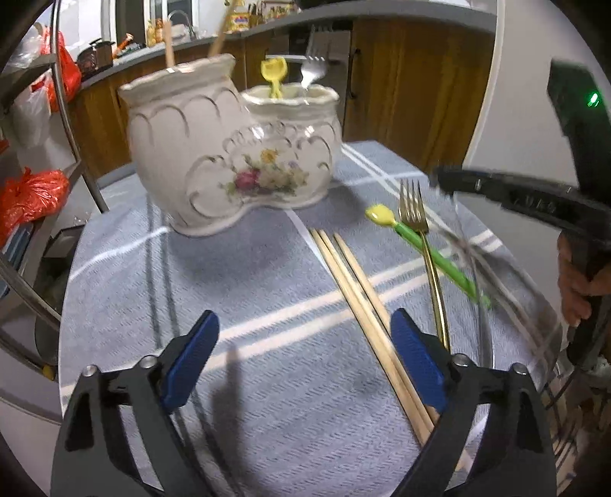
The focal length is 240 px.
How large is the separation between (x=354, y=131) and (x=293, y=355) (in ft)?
2.088

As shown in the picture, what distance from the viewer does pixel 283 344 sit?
130 millimetres

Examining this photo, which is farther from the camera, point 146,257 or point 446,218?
point 446,218

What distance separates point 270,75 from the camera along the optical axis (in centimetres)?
17.4

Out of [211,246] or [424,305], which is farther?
[211,246]

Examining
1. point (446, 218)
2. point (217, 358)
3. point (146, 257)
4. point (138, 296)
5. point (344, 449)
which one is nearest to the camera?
point (344, 449)

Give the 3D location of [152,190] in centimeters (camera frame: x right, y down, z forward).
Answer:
(-10.8, -4.4, 14.0)

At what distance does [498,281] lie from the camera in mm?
156

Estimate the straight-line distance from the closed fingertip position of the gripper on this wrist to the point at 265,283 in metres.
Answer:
0.039

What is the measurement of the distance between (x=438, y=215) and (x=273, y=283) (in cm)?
17.7

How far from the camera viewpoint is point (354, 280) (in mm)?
161

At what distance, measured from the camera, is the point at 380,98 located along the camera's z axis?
458mm

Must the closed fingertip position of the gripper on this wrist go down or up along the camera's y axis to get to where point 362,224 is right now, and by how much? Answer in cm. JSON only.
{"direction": "up", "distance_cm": 5.8}

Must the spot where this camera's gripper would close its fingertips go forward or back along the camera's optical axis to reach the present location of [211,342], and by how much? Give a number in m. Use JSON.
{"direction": "back", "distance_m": 0.033}

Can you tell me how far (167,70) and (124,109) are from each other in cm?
152.6

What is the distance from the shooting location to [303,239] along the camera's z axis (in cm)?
18.6

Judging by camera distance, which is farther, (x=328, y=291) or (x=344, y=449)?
(x=328, y=291)

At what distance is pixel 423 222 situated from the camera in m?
0.189

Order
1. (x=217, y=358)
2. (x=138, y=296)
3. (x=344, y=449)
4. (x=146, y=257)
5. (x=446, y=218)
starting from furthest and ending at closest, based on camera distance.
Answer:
(x=446, y=218)
(x=146, y=257)
(x=138, y=296)
(x=217, y=358)
(x=344, y=449)

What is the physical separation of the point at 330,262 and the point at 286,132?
0.323ft

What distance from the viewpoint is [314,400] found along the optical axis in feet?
0.354

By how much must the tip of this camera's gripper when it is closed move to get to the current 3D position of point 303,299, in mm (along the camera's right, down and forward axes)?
(1, -3, 20)

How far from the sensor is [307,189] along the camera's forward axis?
0.191 meters

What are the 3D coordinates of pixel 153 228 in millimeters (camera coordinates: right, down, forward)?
(-141, -21, 191)

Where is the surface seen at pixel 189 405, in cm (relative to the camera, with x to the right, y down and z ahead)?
(-6.4, 8.7, 10.0)

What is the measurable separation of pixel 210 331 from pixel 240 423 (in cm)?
5.5

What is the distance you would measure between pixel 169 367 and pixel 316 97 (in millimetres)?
218
